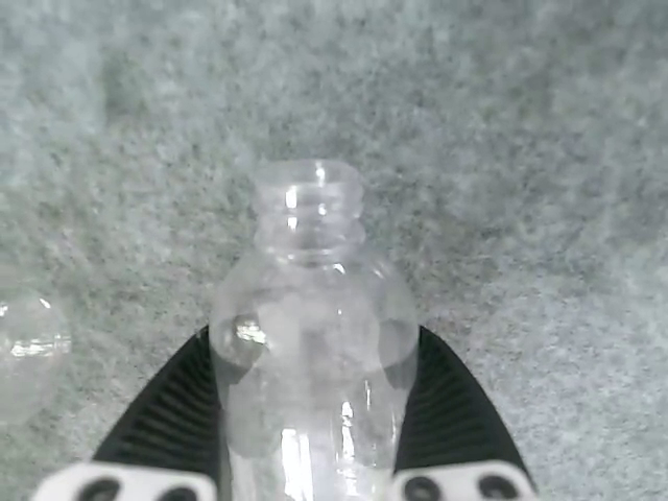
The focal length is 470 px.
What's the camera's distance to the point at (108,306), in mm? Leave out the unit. 140
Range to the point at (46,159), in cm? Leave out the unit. 12.0
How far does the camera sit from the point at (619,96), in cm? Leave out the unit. 10.1
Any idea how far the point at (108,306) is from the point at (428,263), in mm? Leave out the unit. 95
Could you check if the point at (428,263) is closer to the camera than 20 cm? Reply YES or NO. YES
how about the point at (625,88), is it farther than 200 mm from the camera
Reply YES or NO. NO
